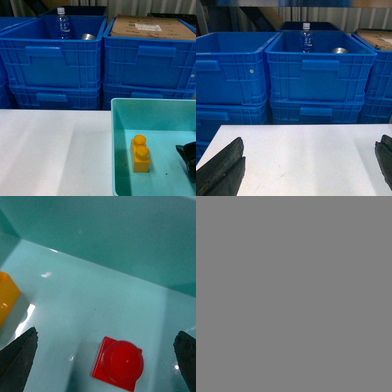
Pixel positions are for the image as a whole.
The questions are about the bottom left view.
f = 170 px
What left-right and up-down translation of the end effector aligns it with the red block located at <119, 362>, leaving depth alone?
0.9 cm right / 1.8 cm down

